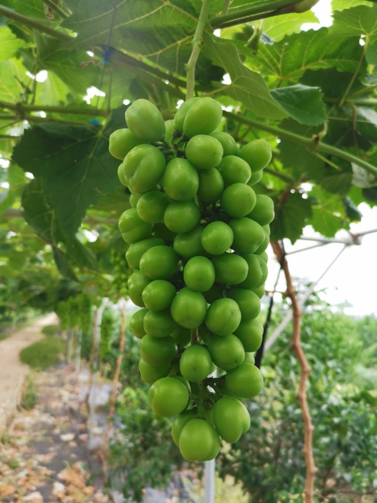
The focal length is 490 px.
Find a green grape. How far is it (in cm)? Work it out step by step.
Position in the image: (192, 267)
Edge pixels: (182, 104), (205, 458)
Apparent size = sqrt((205 - 182)**2 + (458 - 104)**2) = 355 px
Physical size ~ 20.6 cm
Distance from the camera = focal length * physical size / apparent size = 490 * 20.6 / 355 = 28.4 cm
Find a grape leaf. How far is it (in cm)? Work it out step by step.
Position in the image: (71, 166)
Edge pixels: (68, 125), (73, 237)
Apparent size = sqrt((73 - 68)**2 + (237 - 125)**2) = 112 px
Physical size ~ 9.2 cm
Distance from the camera = focal length * physical size / apparent size = 490 * 9.2 / 112 = 40.2 cm
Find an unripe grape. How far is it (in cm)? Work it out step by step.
Position in the image: (145, 120)
Edge pixels: (133, 103), (159, 140)
Apparent size = sqrt((159 - 133)**2 + (140 - 103)**2) = 45 px
Physical size ~ 2.6 cm
Distance from the camera = focal length * physical size / apparent size = 490 * 2.6 / 45 = 28.3 cm
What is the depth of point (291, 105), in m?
0.366
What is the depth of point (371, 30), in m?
0.385
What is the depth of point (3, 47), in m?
0.497
